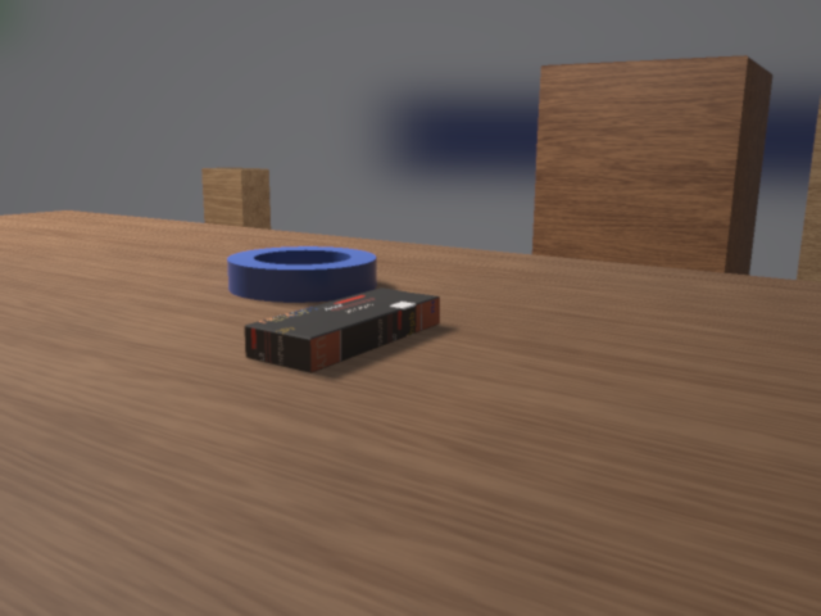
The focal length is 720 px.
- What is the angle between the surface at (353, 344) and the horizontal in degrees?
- 90 deg
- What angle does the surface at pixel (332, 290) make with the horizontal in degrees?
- 90 deg
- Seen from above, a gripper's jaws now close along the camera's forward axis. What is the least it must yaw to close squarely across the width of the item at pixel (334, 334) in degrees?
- 57 deg
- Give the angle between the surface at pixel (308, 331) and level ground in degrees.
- 1 deg
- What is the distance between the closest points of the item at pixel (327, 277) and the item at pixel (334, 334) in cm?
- 5.5 centimetres
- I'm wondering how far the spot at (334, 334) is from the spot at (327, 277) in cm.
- 15.4 centimetres
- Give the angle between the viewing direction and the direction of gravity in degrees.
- 77 deg
